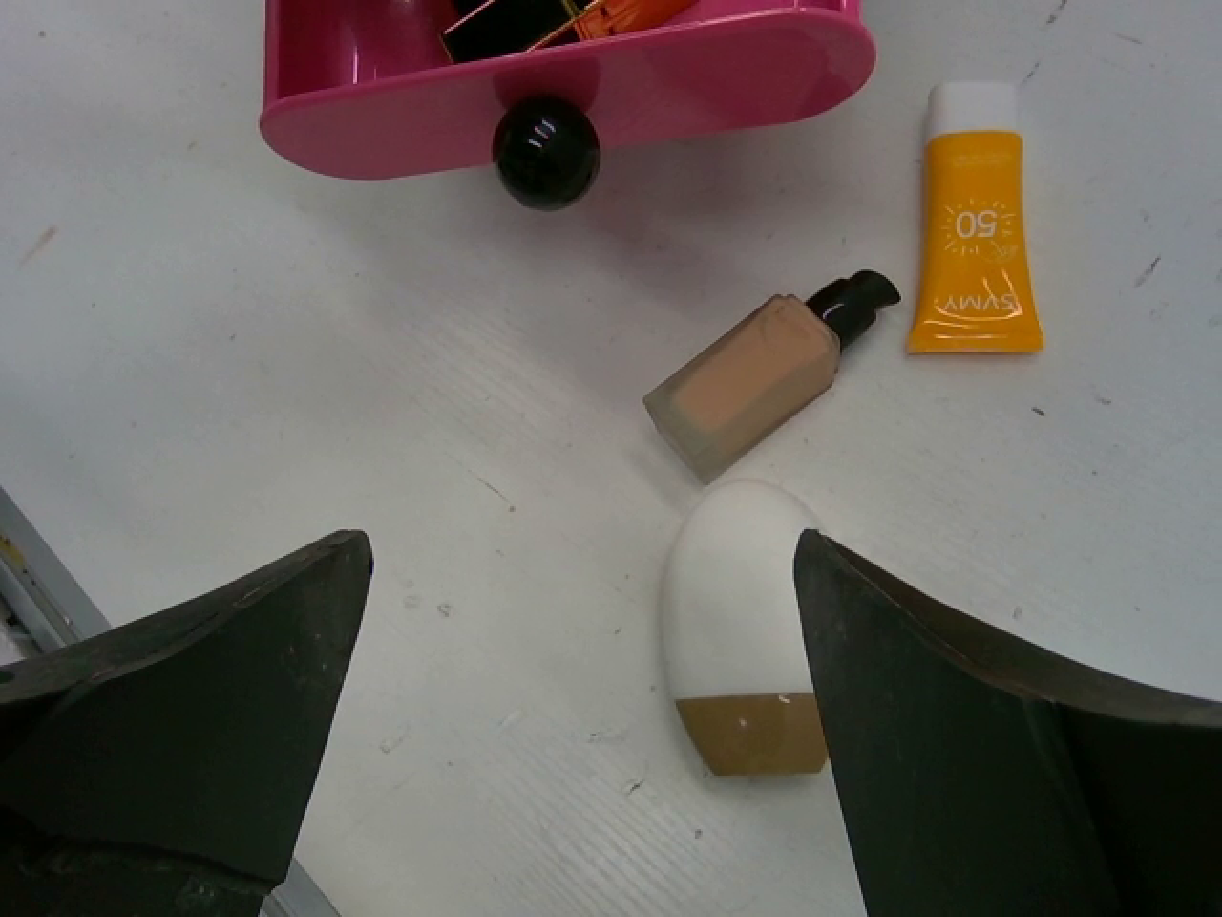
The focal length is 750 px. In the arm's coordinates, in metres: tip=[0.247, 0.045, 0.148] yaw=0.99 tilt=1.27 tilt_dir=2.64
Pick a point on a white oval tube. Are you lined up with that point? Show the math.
White oval tube: pixel (736, 612)
Spot straight below the gripper: (669, 641)
Error right in the image: about 0.023 m
Error up in the image: about 0.008 m
Image right, in the arm's axes = (cos(yaw), sin(yaw)) = (cos(0.99), sin(0.99)) = (0.549, 0.836)
Image up, in the arm's axes = (-sin(yaw), cos(yaw)) = (-0.836, 0.549)
Move = error right * image right + error up * image up = 0.023 * (0.549, 0.836) + 0.008 * (-0.836, 0.549) = (0.006, 0.024) m
Goal = tip + move = (0.247, 0.045) + (0.006, 0.024) = (0.253, 0.069) m
Length of the move = sqrt(0.006^2 + 0.024^2) = 0.025 m
Lined up (within 0.02 m)? 0.025 >= 0.02, so no
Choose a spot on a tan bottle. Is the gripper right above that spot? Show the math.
Tan bottle: pixel (749, 383)
Spot straight below the gripper: (669, 641)
Error right in the image: about 0.033 m
Error up in the image: about 0.087 m
Image right, in the arm's axes = (cos(yaw), sin(yaw)) = (cos(0.99), sin(0.99)) = (0.549, 0.836)
Image up, in the arm's axes = (-sin(yaw), cos(yaw)) = (-0.836, 0.549)
Move = error right * image right + error up * image up = 0.033 * (0.549, 0.836) + 0.087 * (-0.836, 0.549) = (-0.055, 0.075) m
Goal = tip + move = (0.247, 0.045) + (-0.055, 0.075) = (0.192, 0.120) m
Length of the move = sqrt((-0.055)^2 + 0.075^2) = 0.093 m
Lined up (within 0.02 m)? 0.093 >= 0.02, so no
